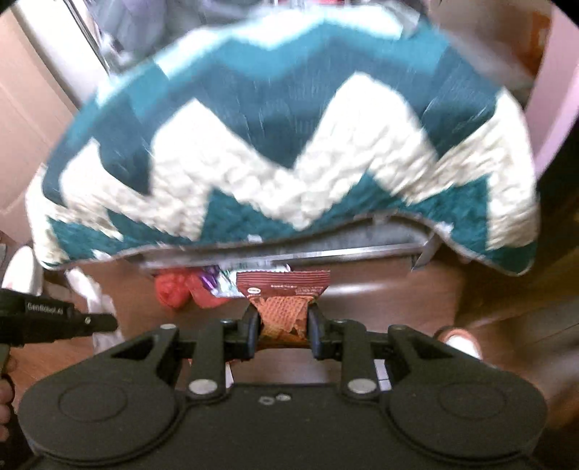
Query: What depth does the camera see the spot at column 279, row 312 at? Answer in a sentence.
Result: The spot at column 279, row 312 sits about 12.0 centimetres away.
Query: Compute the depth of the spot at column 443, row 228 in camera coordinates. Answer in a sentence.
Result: It's 32.2 centimetres away.
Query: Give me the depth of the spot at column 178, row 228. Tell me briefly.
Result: Close to 30.5 centimetres.
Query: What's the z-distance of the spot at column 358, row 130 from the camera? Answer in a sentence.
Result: The spot at column 358, row 130 sits about 19.2 centimetres away.
